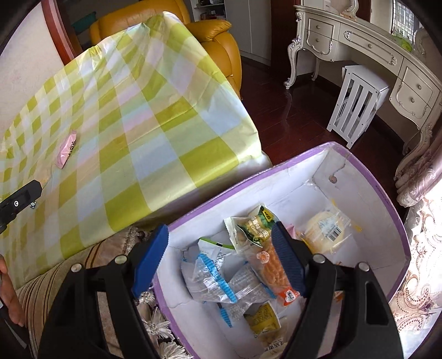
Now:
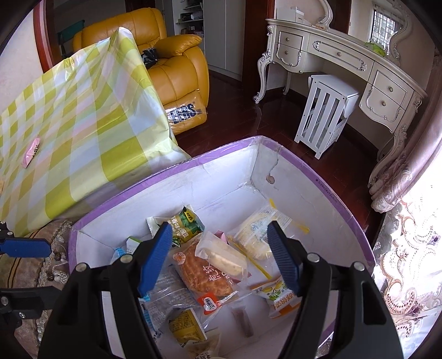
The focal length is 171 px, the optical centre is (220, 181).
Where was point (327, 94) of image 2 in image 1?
[361, 86]
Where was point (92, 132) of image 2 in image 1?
[153, 128]
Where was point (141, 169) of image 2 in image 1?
[229, 172]
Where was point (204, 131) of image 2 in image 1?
hidden
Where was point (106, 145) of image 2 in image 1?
[182, 145]
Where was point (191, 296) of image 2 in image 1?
[268, 291]
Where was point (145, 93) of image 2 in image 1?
[223, 88]
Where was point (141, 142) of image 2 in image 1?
[230, 144]
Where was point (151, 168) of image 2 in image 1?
[237, 171]
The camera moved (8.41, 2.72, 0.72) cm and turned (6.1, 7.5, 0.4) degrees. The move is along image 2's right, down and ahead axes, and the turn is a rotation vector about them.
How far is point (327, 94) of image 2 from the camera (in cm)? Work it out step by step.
Match in image 1: (361, 86)
Lens distortion: too large to triangulate
Estimated depth ~ 70.0 cm
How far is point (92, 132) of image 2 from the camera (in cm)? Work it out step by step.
Match in image 1: (153, 128)
Lens distortion: too large to triangulate
Estimated depth ~ 21.4 cm
